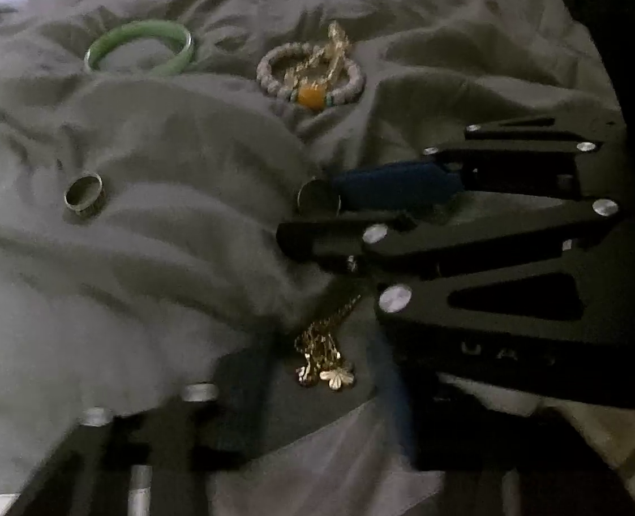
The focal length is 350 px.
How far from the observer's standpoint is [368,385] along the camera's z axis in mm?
112

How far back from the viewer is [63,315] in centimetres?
9.8

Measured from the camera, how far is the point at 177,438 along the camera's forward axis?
0.073 m

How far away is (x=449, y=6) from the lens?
0.835 feet

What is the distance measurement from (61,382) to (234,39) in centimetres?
20.6

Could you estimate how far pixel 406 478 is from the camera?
96mm

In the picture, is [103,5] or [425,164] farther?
[103,5]

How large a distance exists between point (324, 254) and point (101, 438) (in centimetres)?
8.5

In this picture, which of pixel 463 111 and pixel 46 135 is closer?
pixel 46 135

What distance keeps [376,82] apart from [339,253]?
4.14 inches

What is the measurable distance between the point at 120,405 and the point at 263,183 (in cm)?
10.0

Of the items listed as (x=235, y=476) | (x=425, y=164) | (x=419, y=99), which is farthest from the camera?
(x=419, y=99)

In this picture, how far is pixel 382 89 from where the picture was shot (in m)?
0.157

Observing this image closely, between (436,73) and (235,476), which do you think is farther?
(436,73)

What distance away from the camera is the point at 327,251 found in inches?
4.31

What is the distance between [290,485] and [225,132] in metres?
0.136

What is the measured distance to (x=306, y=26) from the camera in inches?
7.87

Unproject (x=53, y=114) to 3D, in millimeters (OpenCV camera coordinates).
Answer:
(-134, -71, 128)

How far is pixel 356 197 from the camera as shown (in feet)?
0.472

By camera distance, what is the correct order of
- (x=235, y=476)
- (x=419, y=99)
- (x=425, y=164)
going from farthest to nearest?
(x=419, y=99)
(x=425, y=164)
(x=235, y=476)

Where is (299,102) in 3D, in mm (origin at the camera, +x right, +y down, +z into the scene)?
(-10, -79, 165)

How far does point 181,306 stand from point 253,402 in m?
0.040

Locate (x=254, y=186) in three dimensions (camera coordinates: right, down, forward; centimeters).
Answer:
(-2.5, -2.9, 13.8)
